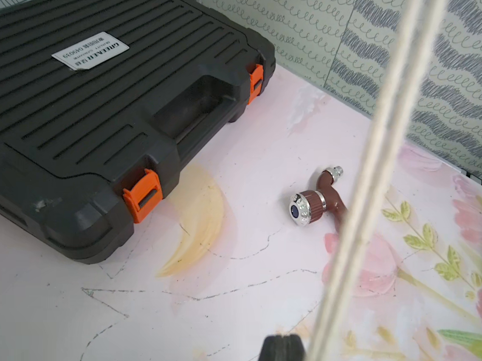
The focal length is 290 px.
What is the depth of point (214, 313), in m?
0.284
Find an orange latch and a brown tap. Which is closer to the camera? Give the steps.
Orange latch: at (144, 197), depth ≈ 27.7 cm
Brown tap: at (311, 202), depth ≈ 33.9 cm
Comparison: 27.7 < 33.9
Closer to the camera: orange latch
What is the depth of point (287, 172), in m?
0.404
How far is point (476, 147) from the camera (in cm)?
53.8
